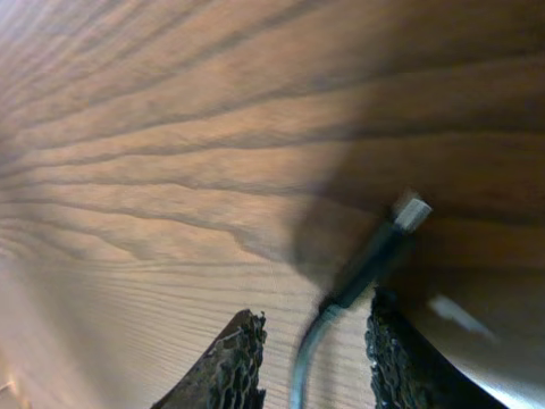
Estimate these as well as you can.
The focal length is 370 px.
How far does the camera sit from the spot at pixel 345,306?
The depth is 10.0 cm.
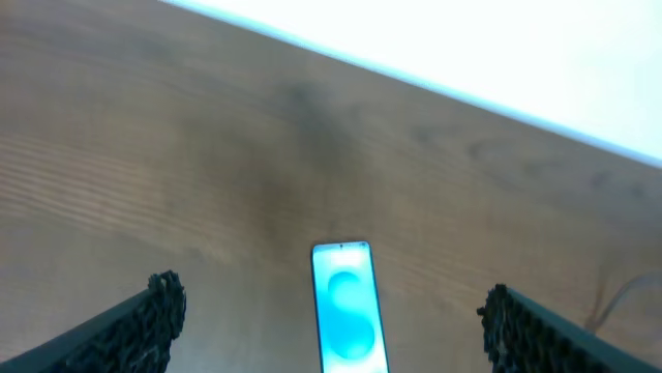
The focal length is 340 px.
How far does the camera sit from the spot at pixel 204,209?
The depth is 39.2 cm.
